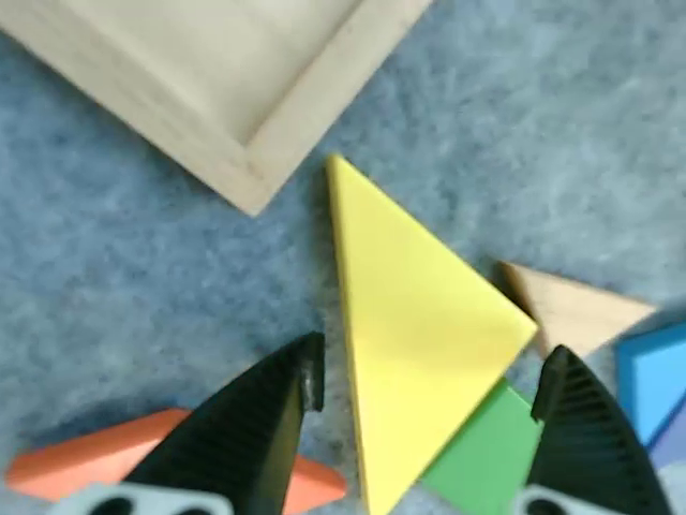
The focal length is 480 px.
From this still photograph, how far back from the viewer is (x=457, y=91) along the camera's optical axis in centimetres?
11.0

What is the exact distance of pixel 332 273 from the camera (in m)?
0.11

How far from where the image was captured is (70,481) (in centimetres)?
9.8

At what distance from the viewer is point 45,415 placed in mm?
103

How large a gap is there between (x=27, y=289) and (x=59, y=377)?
0.02 metres

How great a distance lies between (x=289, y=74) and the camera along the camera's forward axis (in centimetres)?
9.7

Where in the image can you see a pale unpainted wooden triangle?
(569,310)

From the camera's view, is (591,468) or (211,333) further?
(211,333)

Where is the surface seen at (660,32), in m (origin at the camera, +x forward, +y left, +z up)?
(0.122, -0.077, 0.057)

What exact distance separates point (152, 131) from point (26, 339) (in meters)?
0.05

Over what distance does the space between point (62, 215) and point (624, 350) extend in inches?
5.78

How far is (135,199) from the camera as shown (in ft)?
0.32

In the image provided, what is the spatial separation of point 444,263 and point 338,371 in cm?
3.8

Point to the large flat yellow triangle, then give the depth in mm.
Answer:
(397, 280), 108 mm

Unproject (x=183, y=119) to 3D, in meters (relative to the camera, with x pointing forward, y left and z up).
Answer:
(0.088, 0.031, 0.025)

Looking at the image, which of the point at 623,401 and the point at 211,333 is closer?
the point at 211,333

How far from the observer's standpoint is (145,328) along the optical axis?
0.342 ft

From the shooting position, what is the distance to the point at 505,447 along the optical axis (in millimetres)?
130

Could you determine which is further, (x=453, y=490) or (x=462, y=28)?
(x=453, y=490)
